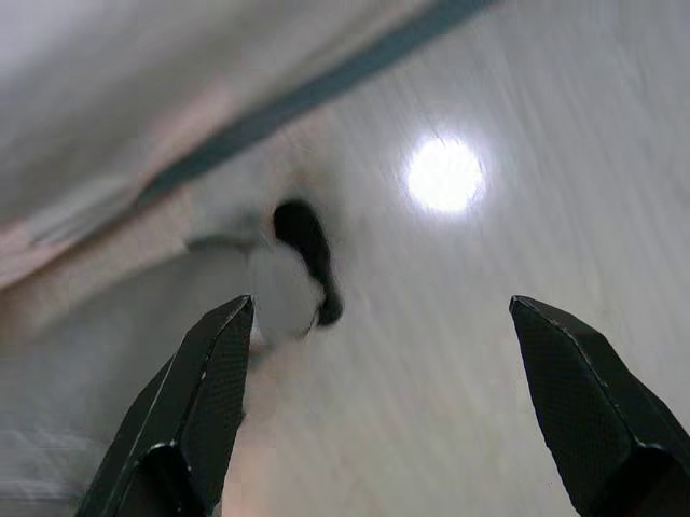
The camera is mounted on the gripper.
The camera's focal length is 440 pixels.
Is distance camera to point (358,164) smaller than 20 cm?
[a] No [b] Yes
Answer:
[a] No
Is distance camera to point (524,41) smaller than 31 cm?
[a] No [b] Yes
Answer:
[a] No
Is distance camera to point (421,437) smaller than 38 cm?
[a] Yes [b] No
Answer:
[b] No
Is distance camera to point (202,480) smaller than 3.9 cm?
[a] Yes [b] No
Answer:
[b] No
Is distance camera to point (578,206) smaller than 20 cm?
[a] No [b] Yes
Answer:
[a] No
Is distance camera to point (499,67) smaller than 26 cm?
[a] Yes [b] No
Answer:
[b] No
